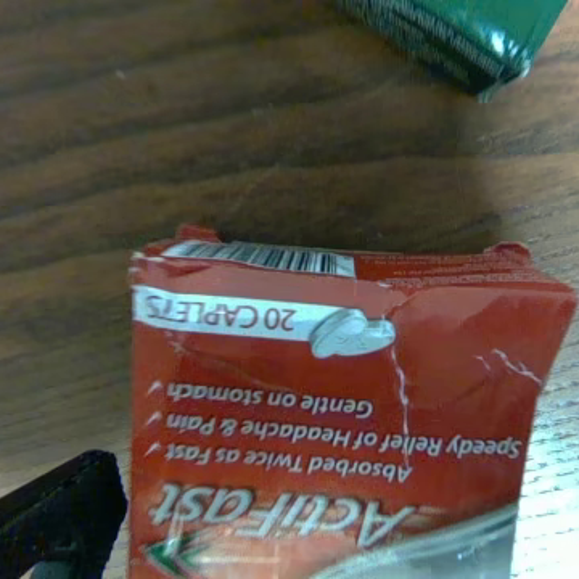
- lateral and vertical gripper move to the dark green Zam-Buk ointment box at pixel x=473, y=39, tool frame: Right 0.8 in, up 2.8 in
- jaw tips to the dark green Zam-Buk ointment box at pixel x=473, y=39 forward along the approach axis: 1.0 in
